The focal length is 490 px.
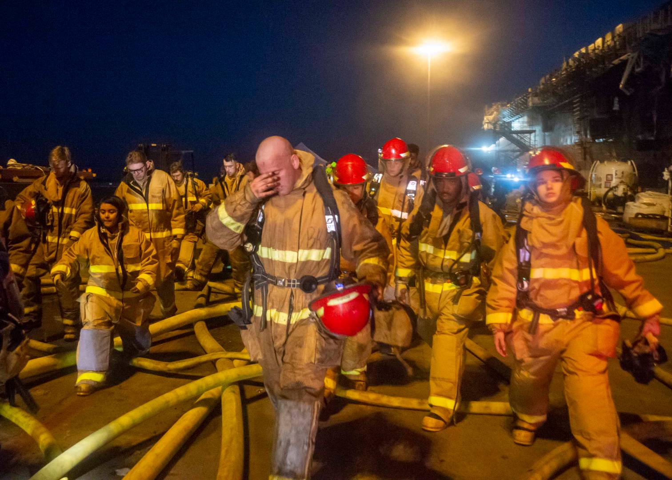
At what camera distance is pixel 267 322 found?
8.77ft

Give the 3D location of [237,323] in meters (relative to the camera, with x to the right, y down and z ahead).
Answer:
(-0.54, 0.46, 2.70)

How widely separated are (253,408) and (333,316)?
1859 millimetres

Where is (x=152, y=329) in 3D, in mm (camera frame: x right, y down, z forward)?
(-1886, 914, 5059)

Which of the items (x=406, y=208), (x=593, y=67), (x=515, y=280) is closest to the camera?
(x=515, y=280)

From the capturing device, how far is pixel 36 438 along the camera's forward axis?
3.09 m

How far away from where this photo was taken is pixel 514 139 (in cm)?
4400

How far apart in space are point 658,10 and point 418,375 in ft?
93.2

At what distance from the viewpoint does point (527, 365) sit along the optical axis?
10.1 ft

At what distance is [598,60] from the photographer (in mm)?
30344

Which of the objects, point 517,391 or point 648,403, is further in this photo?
point 648,403

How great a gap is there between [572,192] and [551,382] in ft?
6.86

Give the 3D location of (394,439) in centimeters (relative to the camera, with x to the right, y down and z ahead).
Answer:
(41, 138, 342)

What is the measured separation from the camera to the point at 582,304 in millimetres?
2859

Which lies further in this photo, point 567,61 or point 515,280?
point 567,61

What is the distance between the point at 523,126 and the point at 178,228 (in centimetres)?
4706

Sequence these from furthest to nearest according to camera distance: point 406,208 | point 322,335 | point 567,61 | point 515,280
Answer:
point 567,61 > point 406,208 > point 515,280 > point 322,335

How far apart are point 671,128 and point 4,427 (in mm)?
26823

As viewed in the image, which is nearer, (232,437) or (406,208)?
(232,437)

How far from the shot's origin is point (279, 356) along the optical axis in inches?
105

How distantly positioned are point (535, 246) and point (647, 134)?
85.3 ft

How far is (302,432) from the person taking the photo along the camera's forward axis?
2.42 metres

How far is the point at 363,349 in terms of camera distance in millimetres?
3381
